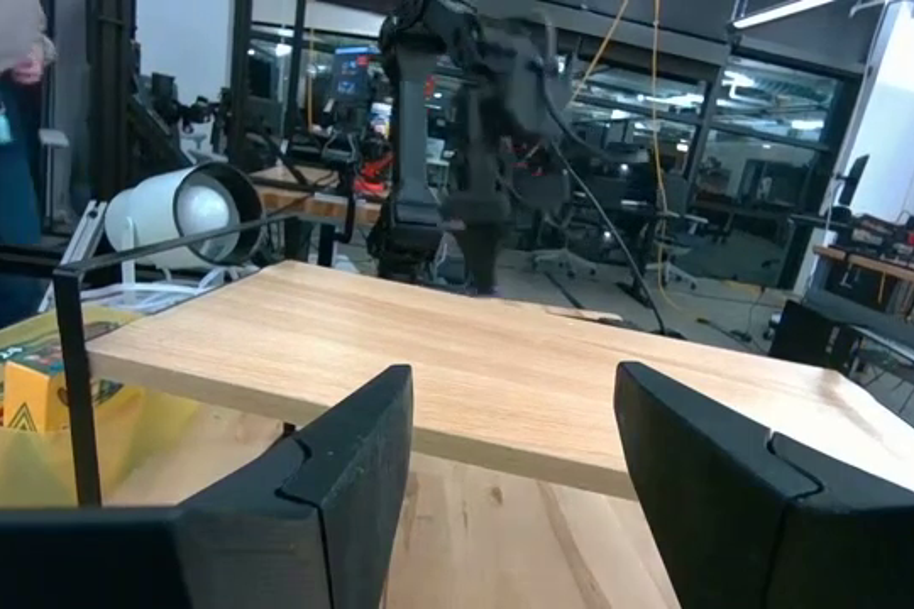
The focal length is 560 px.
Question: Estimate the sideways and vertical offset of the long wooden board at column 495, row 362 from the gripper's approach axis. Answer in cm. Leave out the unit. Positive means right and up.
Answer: (0.1, -7.7)

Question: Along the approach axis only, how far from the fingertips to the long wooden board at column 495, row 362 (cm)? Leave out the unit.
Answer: 16.8

